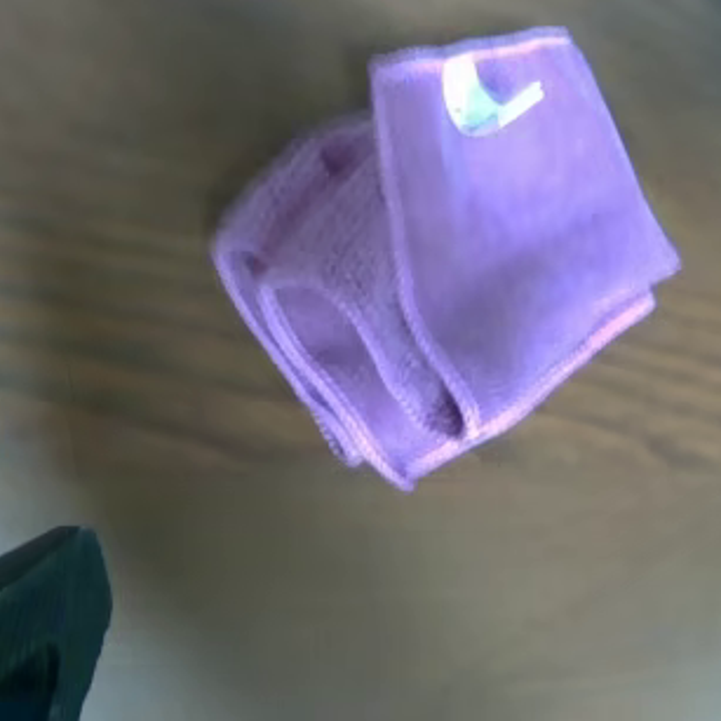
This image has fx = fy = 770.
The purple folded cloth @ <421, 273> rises 2.0 inches from the table.
